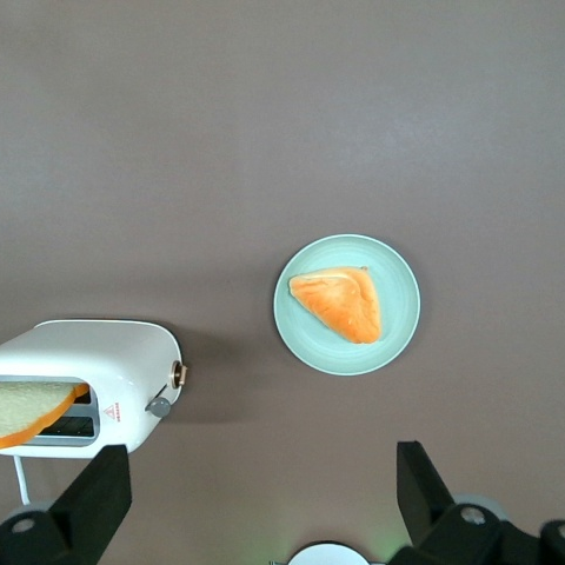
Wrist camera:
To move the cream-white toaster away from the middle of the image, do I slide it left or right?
left
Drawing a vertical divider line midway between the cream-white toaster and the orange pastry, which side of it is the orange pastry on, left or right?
right
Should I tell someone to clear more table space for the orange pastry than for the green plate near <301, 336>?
no
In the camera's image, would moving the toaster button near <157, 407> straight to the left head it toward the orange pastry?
no
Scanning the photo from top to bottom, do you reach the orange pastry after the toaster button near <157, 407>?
no
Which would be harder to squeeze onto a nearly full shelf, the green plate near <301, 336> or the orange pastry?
the green plate
